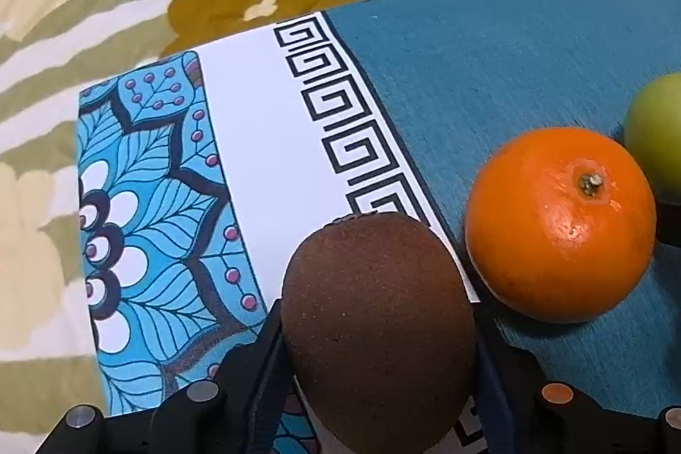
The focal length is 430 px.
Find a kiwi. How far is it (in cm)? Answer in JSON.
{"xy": [379, 333], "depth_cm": 8.8}
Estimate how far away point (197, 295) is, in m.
0.13
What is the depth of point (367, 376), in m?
0.09
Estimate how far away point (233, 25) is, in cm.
45.4
